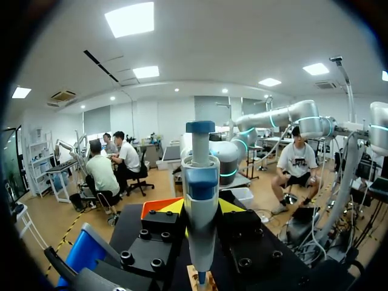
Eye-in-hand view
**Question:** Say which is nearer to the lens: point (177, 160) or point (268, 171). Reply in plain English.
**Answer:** Point (177, 160) is in front.

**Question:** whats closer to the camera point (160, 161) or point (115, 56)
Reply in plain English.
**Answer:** Point (115, 56) is the nearer one.

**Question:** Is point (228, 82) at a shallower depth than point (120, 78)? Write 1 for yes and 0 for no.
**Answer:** 0

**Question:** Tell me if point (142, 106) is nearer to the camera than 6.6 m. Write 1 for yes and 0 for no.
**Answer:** 1

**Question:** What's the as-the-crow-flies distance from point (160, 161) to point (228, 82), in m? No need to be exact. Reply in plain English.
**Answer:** They're about 3.4 m apart.

